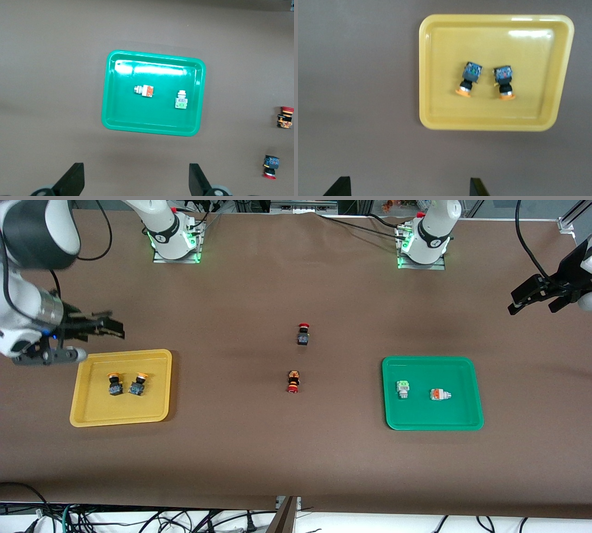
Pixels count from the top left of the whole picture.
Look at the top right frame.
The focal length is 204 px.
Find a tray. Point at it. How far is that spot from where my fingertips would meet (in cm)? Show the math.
Where the fingertips would meet: pixel (412, 182), depth ≈ 16.4 cm
Tray: pixel (434, 108), depth ≈ 51.9 cm
Ahead = object depth - fingertip depth = 51.9 - 16.4 = 35.5 cm
Right of the fingertips ≈ 3.5 cm
Down from the fingertips ≈ -6.0 cm
Straight-line distance = √(ahead² + right² + down²) = √(35.5² + 3.5² + (-6.0)²) = 36.2 cm
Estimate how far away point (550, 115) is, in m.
0.49
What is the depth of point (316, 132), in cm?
55.0
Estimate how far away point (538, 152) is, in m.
0.54
